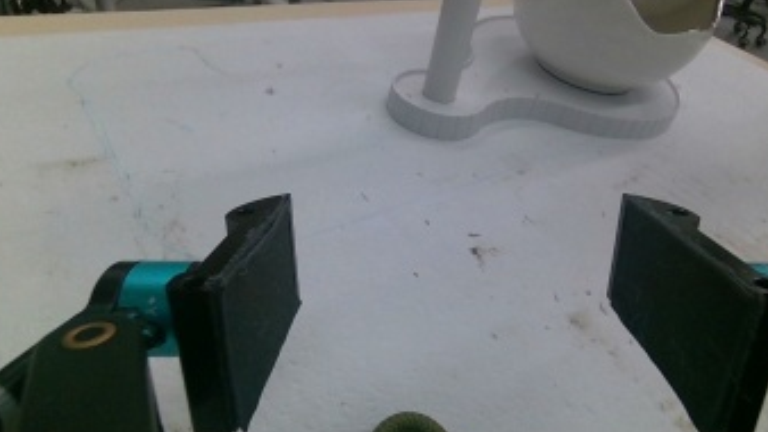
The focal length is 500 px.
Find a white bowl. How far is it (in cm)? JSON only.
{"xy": [614, 51], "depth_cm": 30.3}
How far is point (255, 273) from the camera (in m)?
0.086
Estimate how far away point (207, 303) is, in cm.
7.3
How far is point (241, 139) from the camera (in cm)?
24.9
